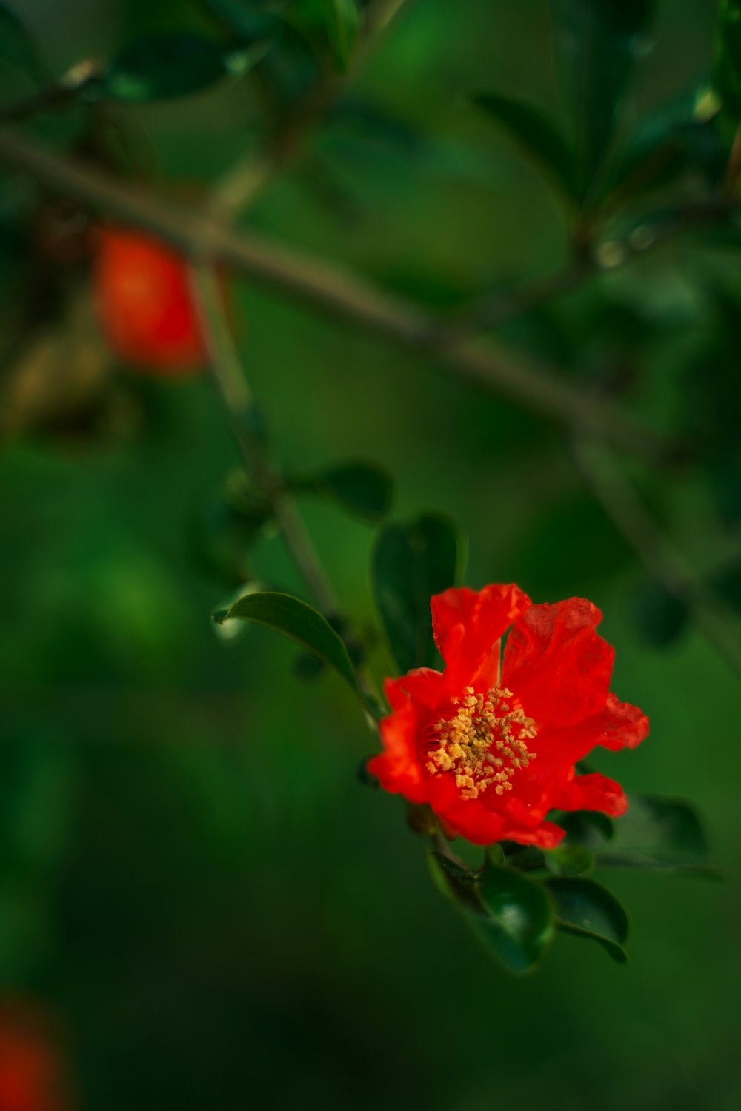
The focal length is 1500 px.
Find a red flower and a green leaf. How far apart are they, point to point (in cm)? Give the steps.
Red flower: at (505, 718), depth: about 26.3 cm
Green leaf: at (414, 582), depth: about 28.4 cm
Offset across the image: about 2.8 cm
Depth offset = 28.4 - 26.3 = 2.1 cm
Total distance = sqrt(offset across the image^2 + depth offset^2) = sqrt(2.8^2 + 2.1^2) = 3.5 cm
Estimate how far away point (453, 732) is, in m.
0.26
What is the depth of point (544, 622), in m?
0.26
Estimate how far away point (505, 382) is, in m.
0.38
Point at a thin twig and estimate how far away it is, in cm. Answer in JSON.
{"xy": [260, 455], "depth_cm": 32.1}
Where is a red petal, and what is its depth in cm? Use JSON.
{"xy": [559, 662], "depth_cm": 26.0}
